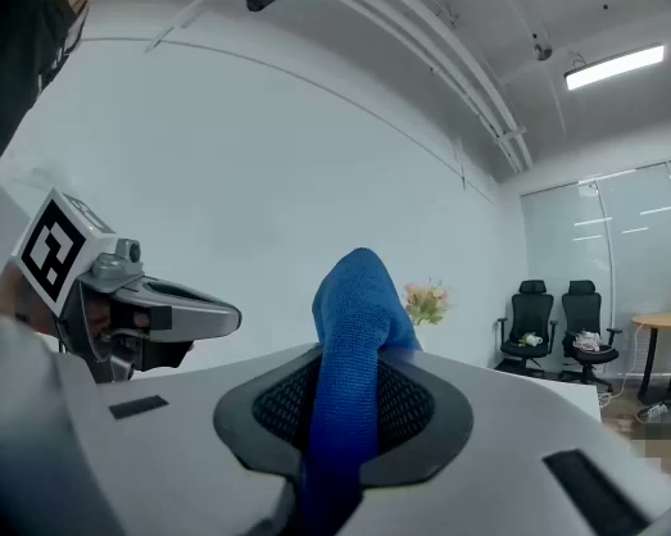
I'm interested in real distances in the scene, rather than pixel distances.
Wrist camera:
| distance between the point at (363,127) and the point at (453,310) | 1448 millimeters |
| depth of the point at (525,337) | 1527 millimeters |
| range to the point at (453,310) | 1333 millimeters |
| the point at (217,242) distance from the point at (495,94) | 2306 millimeters |
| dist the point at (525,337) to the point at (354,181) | 2416 millimeters |
